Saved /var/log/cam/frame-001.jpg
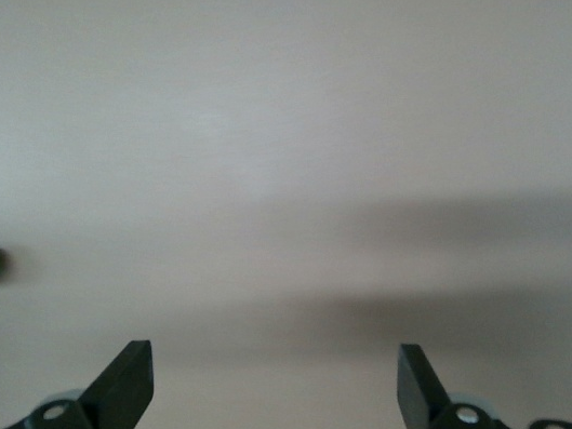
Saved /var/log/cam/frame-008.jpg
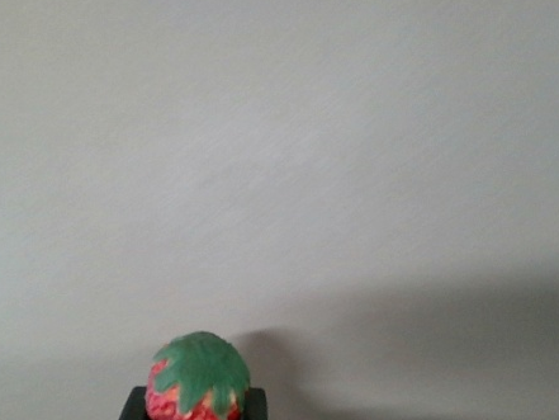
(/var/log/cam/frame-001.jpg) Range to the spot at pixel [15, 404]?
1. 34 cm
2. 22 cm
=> 1
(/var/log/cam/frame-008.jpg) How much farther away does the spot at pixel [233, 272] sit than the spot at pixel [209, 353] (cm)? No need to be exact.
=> 4 cm.
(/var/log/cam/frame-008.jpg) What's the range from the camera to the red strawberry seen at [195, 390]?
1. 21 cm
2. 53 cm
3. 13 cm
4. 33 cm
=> 3
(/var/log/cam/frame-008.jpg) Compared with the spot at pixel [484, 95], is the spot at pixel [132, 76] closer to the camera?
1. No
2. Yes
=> 1
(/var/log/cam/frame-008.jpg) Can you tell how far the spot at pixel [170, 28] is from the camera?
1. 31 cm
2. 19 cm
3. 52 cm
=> 2
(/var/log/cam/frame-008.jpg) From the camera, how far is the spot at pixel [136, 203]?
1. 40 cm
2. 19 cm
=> 2
